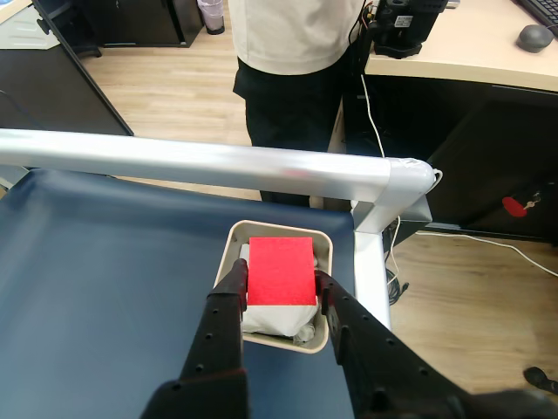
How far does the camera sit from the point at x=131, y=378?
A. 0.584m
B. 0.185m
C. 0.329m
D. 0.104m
B.
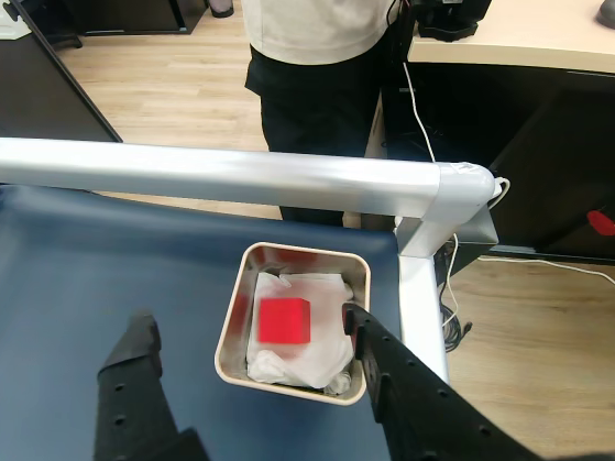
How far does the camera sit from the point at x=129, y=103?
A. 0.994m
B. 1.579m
B.
